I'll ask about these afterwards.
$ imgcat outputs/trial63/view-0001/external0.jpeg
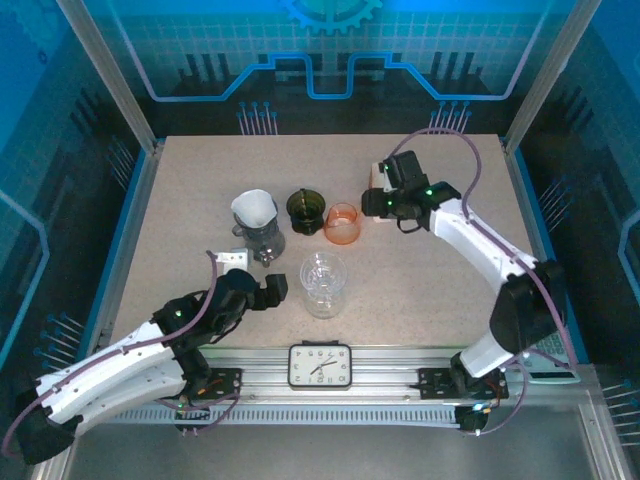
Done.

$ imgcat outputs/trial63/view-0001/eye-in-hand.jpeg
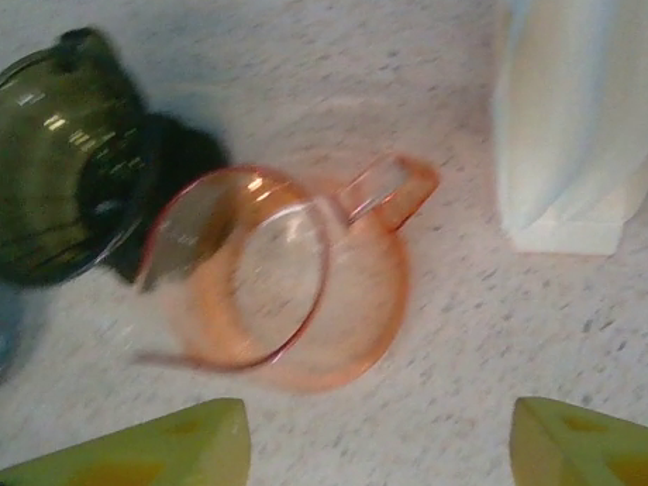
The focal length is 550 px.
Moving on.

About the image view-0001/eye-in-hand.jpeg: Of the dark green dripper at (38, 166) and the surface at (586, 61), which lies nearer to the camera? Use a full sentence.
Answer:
Weighing the dark green dripper at (38, 166) against the surface at (586, 61) for camera distance, the nearer is the surface at (586, 61).
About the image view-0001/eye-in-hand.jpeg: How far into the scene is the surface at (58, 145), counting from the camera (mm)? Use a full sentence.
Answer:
From where the picture was taken, the surface at (58, 145) is about 280 mm away.
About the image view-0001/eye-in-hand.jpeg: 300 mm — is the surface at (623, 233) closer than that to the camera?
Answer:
yep
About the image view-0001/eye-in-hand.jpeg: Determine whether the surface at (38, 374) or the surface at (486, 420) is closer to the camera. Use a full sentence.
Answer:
Between the surface at (38, 374) and the surface at (486, 420), the lens is nearest to the surface at (486, 420).
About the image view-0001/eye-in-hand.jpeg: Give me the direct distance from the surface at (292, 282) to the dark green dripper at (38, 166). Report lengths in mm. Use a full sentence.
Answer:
The 3D distance between the surface at (292, 282) and the dark green dripper at (38, 166) comes to 136 mm.
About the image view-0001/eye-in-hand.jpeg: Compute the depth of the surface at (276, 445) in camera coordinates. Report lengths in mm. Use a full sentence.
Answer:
The range from the camera to the surface at (276, 445) is 277 mm.
